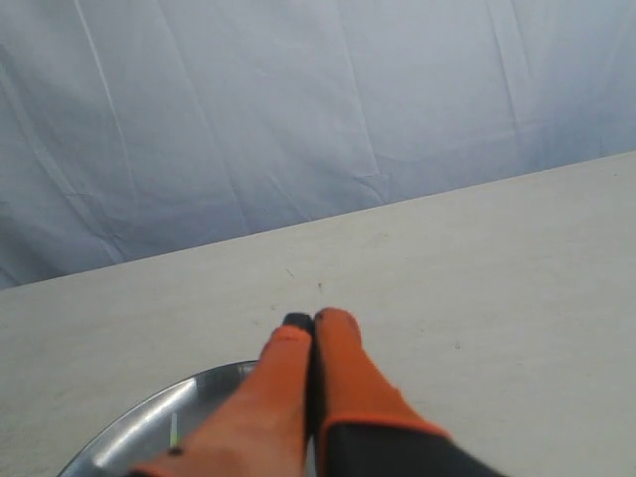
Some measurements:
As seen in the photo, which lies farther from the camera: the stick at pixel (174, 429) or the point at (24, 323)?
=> point at (24, 323)
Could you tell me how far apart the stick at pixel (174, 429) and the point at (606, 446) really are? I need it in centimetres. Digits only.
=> 31.3
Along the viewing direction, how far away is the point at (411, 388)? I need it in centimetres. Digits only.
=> 38.4
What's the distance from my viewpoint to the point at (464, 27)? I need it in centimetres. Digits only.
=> 70.1
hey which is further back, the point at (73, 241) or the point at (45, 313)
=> point at (73, 241)
